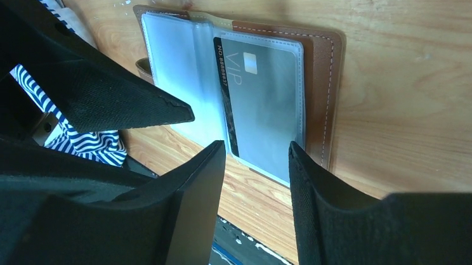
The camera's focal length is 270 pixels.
Is the card holder at x=242, y=92 inside 2 centimeters of the manipulator's finger tips?
no
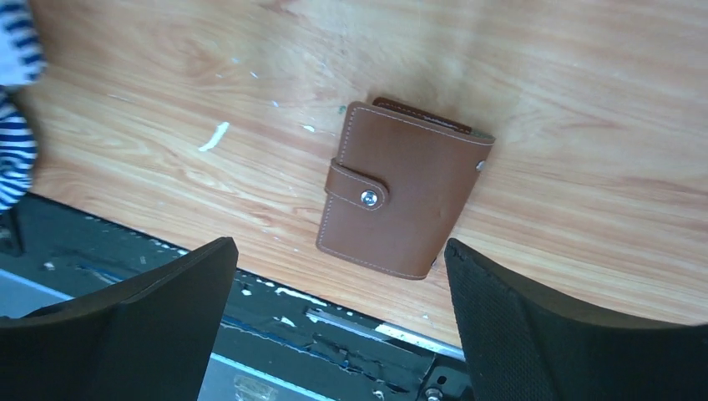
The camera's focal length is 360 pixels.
Is the card holder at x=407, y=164 inside 10 centimeters of the manipulator's finger tips?
yes
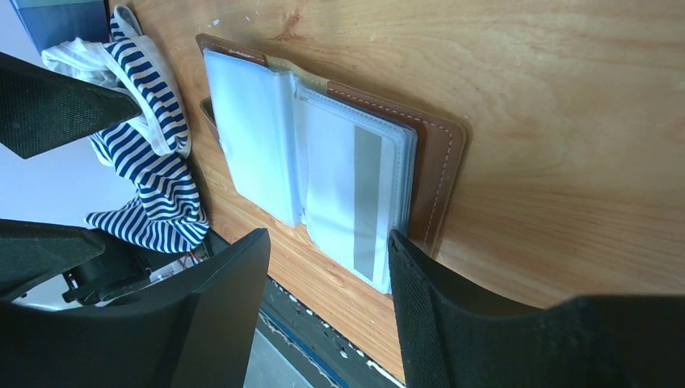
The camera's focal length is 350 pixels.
Is the brown stitched cover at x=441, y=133 inside 4 centimeters of the manipulator's finger tips?
no
